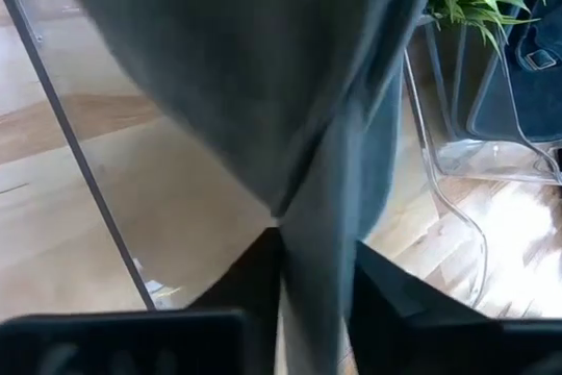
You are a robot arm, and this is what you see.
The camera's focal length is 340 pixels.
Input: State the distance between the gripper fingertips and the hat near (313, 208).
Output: 2.6 cm
